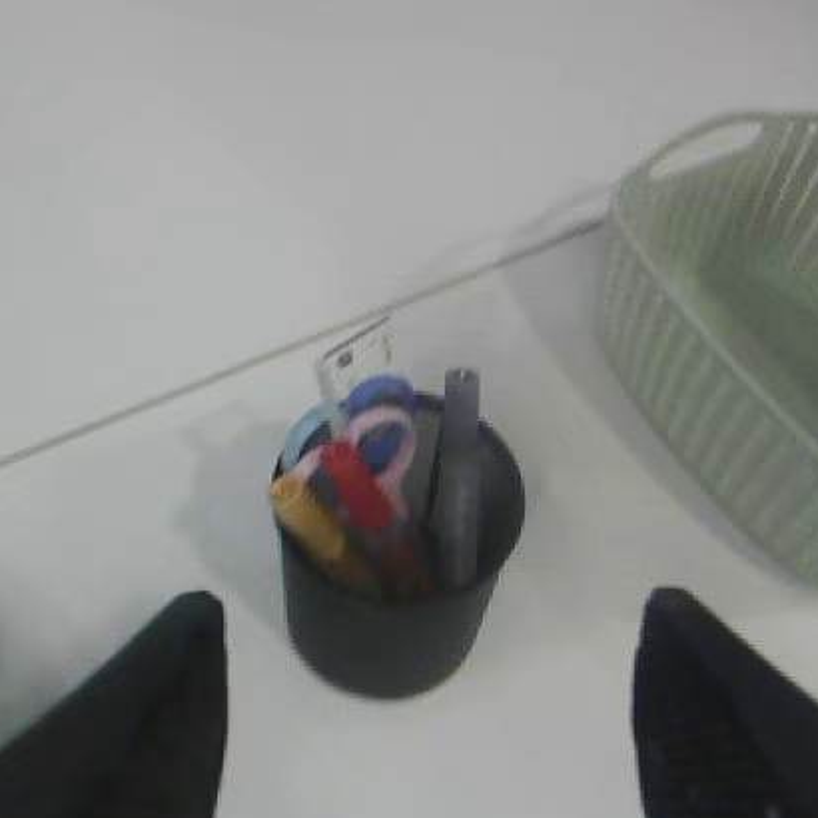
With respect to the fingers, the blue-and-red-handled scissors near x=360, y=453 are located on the left.
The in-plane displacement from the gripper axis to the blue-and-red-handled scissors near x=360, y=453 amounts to 2.1 centimeters to the left and 5.7 centimeters down.
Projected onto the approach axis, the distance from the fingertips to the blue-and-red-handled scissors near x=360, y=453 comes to 18.7 centimeters.
